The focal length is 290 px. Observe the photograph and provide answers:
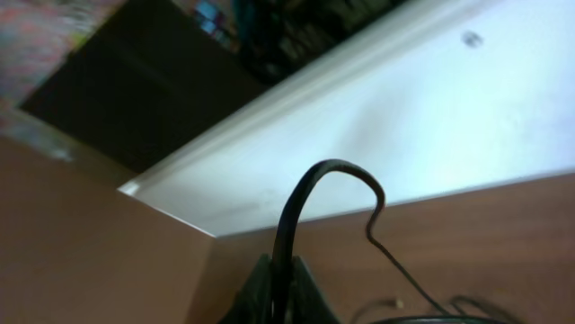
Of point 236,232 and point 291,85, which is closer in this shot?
point 291,85

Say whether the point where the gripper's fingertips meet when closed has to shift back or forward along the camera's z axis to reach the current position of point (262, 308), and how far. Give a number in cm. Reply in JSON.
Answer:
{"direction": "back", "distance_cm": 3.3}

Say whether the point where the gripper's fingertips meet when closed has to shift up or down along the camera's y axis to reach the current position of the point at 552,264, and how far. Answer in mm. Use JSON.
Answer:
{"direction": "down", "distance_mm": 123}

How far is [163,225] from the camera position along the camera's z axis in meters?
1.038

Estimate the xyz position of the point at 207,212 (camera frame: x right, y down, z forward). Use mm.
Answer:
(-266, 174, 995)

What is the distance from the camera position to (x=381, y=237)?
2.199 feet

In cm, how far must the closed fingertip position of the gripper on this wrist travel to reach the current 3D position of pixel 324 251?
70.0

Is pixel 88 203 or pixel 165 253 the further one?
pixel 165 253

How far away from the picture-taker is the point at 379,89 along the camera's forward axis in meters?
0.447

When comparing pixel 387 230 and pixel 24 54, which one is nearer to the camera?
pixel 387 230

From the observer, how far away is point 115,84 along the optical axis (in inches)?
38.70

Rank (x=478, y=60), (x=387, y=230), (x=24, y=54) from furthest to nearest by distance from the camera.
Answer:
(x=24, y=54)
(x=387, y=230)
(x=478, y=60)

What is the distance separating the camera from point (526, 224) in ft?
1.620

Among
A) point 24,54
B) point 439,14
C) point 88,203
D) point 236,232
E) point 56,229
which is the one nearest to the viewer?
point 439,14

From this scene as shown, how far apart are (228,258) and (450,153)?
0.799 meters

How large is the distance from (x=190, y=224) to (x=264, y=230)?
320 mm

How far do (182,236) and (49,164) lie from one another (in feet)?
1.549

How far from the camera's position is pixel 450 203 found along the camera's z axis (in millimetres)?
603

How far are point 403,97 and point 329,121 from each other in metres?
0.133

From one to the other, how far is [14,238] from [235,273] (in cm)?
60.5

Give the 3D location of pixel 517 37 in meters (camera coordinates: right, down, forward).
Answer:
(0.276, -0.148, 0.344)

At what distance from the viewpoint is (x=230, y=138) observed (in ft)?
2.077

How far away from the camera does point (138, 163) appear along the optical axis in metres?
0.975

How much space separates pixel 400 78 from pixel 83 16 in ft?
8.833

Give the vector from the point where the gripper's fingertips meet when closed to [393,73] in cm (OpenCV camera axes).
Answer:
(15.7, -16.2, 32.6)

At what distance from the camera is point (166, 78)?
112.7 cm

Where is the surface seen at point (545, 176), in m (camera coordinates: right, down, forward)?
(0.463, 0.027, 0.513)
